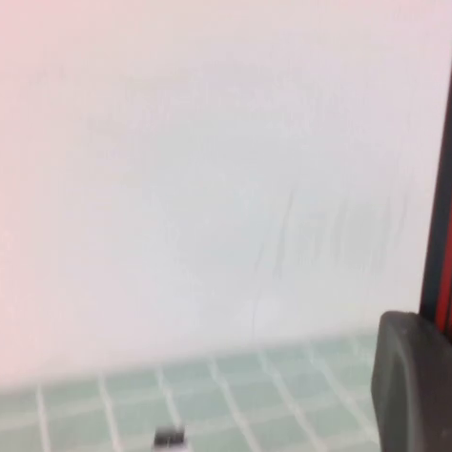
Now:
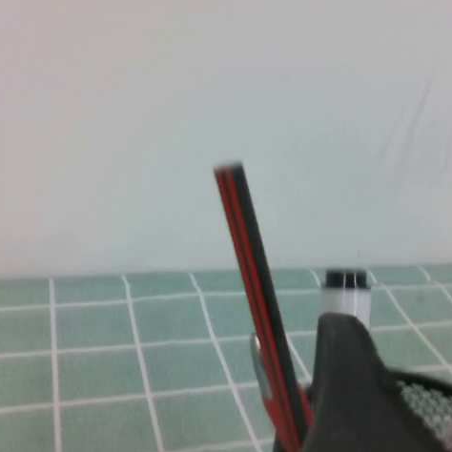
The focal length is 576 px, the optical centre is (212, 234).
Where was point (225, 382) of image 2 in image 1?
out of view
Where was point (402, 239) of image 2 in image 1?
[283, 326]
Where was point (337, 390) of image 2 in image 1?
on the gripper
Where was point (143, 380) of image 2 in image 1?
out of view
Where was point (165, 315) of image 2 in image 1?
[67, 428]
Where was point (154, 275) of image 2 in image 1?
[59, 386]
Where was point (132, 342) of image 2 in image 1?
out of view
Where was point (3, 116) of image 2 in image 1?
out of view
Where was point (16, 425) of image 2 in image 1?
out of view
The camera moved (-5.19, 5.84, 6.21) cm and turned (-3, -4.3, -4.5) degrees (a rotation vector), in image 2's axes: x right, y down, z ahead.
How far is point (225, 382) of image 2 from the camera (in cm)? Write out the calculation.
In image 1: out of view, so can't triangulate
Estimated depth: about 32.4 cm
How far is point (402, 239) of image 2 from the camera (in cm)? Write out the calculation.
In image 1: (283, 326)
Lens distortion: small
With the camera's turn undone = (283, 326) rotated by (3, 4.3, 4.5) degrees = (320, 303)
Parallax in x = 320 - 402 = -82 px
Pixels from centre = 320 - 212 = 108 px
Depth = (focal length * move right - pixels from centre * move ahead) / parallax = (576 * (-5.19) - 108 * 6.21) / (-82) = (-2989.44 - 670.68) / (-82) = -3660.12 / (-82) = 44.6 cm
